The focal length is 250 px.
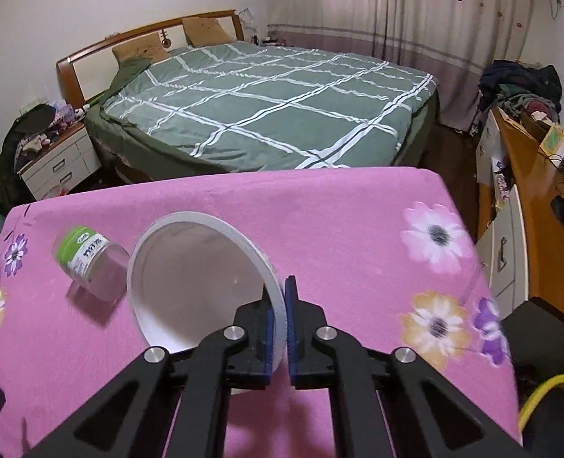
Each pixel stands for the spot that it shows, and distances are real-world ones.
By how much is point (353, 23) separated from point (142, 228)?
9.536 feet

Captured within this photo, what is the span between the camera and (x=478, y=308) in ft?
0.509

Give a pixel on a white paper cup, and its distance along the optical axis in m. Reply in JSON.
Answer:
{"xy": [194, 282], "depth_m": 0.134}

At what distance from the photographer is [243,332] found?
77 mm

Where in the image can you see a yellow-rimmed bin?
(555, 417)

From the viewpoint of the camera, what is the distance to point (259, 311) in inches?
3.67

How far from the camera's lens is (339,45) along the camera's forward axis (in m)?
2.176

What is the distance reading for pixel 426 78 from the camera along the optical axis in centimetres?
125.0

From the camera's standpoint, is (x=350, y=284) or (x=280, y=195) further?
(x=280, y=195)

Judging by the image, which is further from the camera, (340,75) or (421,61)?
(421,61)

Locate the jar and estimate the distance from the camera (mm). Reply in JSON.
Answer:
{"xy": [90, 261], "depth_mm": 149}

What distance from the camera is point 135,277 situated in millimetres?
117

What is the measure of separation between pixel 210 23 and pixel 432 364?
2.682 m

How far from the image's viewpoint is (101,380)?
5.08 inches

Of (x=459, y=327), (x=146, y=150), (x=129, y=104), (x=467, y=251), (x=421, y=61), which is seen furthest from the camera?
(x=421, y=61)

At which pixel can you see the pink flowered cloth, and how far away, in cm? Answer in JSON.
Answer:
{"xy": [342, 220], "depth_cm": 21.3}

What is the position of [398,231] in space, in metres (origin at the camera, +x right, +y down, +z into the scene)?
(0.103, 0.002, 0.205)

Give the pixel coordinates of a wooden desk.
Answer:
(535, 208)

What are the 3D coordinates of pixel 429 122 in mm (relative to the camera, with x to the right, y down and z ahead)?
(852, -604, 1175)

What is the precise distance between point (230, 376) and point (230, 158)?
606 millimetres

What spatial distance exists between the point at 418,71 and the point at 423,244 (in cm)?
193.4

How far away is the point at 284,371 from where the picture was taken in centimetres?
14.5
